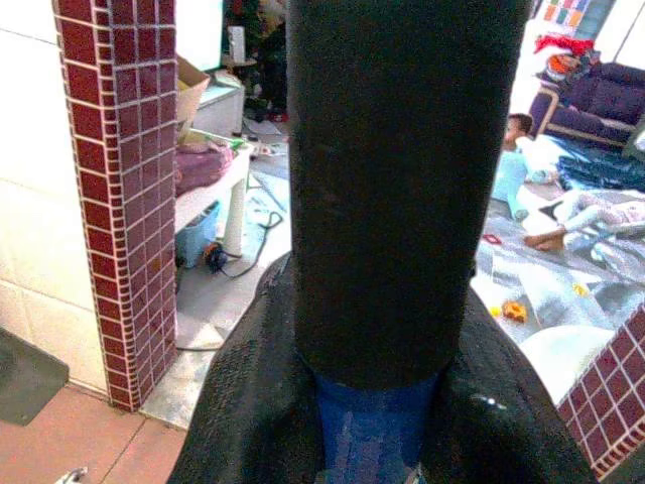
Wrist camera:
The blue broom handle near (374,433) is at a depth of 0.063 m.
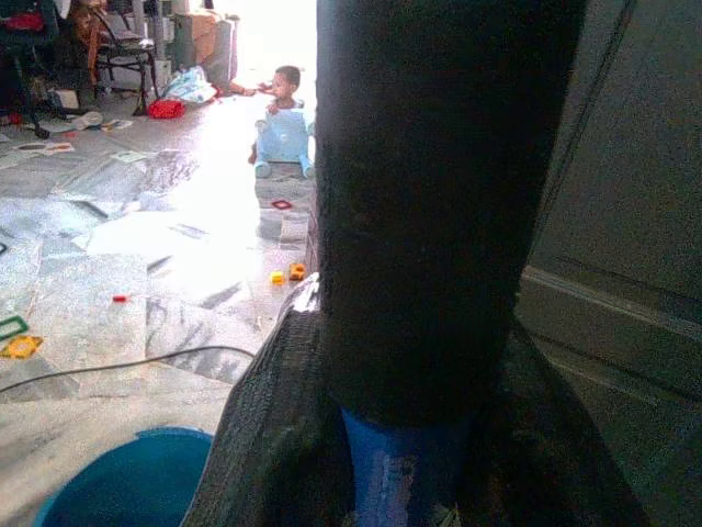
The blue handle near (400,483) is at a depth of 0.062 m.
